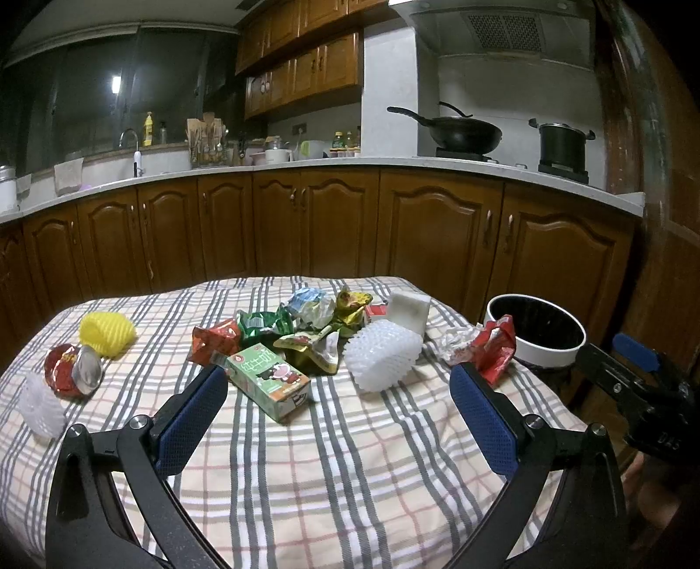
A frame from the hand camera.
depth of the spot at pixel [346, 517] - 145 mm
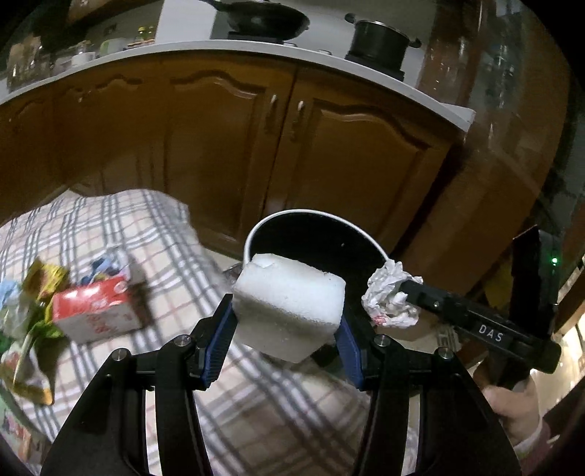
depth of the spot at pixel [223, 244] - 869 mm
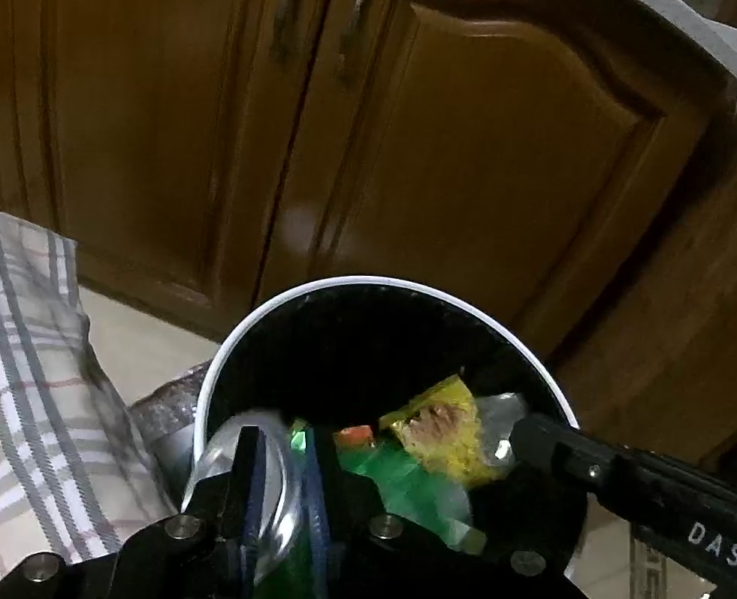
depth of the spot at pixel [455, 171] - 526 mm
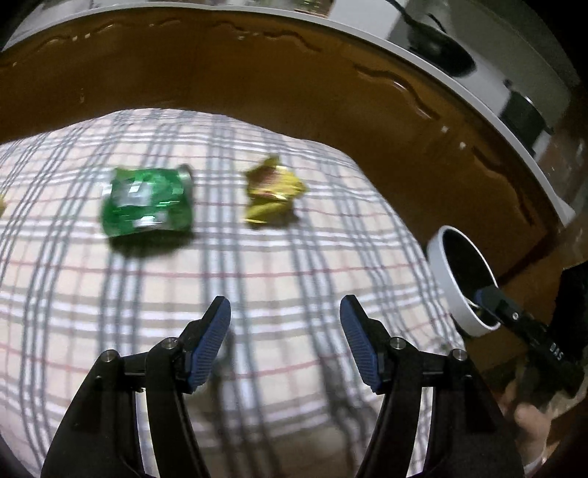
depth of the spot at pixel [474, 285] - 328 mm
